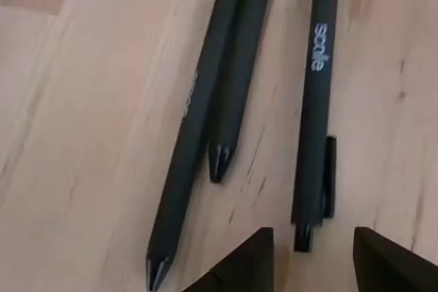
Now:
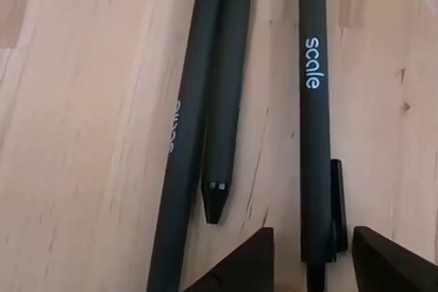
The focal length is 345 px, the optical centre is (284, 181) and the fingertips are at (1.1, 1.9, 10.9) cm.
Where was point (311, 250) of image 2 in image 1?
[301, 214]
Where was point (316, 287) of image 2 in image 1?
[302, 247]
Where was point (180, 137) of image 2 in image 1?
[194, 102]
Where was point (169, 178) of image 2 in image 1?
[181, 139]
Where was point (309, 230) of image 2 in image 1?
[301, 197]
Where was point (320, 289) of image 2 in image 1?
[305, 248]
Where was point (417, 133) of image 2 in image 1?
[409, 120]
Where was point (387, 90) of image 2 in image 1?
[387, 79]
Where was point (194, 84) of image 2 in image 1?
[212, 54]
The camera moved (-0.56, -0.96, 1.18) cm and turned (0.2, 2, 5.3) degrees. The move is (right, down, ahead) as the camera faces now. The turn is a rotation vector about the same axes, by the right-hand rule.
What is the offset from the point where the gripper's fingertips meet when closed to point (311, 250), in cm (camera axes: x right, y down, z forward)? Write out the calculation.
Match in image 1: (301, 214)
Lens distortion: small
Without the rotation = (301, 214) rotated by (-0.2, -2, -5.3) degrees = (292, 214)
Shift in y = 214 - 250 = -36 px
Pixels from centre = 214 - 181 = 33 px
Depth = (focal length * move down - pixels from centre * move ahead) / shift = (345 * (-0.96) - 33 * 1.18) / (-36) = (-331.2 - 38.94) / (-36) = -370.14 / (-36) = 10.3 cm
Right of the camera = (x - centre x) * depth / focal length = (311 - 284) * 10.3 / 345 = 0.8 cm
Down from the camera = (y - centre y) * depth / focal length = (250 - 181) * 10.3 / 345 = 2.1 cm
From the fingertips = (right, down, depth) - fingertips = (0.8, 2.1, 10.3) - (1.1, 1.9, 10.9) = (-0.3, 0.2, -0.6) cm
Between the fingers? yes
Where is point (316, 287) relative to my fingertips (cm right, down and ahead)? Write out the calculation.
Match in image 1: (302, 247)
Lens distortion: small
Without the rotation = (302, 247) rotated by (-0.2, -2, -5.3) degrees = (296, 247)
Shift in y = 247 - 287 = -40 px
Pixels from centre = 247 - 181 = 66 px
Depth = (focal length * move down - pixels from centre * move ahead) / shift = (345 * (-0.96) - 66 * 1.18) / (-40) = (-331.2 - 77.88) / (-40) = -409.08 / (-40) = 10.2 cm
Right of the camera = (x - centre x) * depth / focal length = (316 - 284) * 10.2 / 345 = 0.9 cm
Down from the camera = (y - centre y) * depth / focal length = (287 - 181) * 10.2 / 345 = 3.1 cm
From the fingertips = (right, down, depth) - fingertips = (0.9, 3.1, 10.2) - (1.1, 1.9, 10.9) = (-0.2, 1.2, -0.7) cm
Between the fingers? yes
